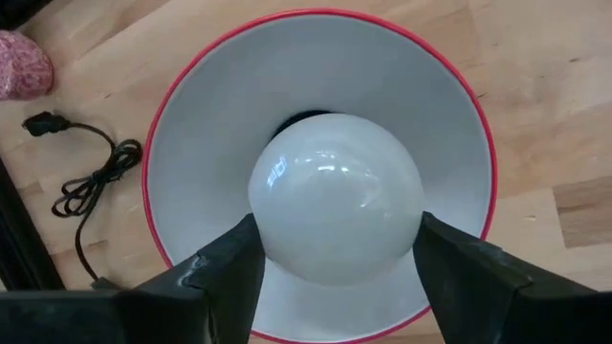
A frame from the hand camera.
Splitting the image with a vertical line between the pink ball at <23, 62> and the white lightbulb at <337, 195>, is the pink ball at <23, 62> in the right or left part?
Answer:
left
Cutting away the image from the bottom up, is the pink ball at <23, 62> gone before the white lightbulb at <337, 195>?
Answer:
no
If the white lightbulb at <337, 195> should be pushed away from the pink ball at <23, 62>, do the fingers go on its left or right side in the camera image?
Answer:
left
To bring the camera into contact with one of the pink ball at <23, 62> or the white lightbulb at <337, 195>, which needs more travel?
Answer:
the pink ball
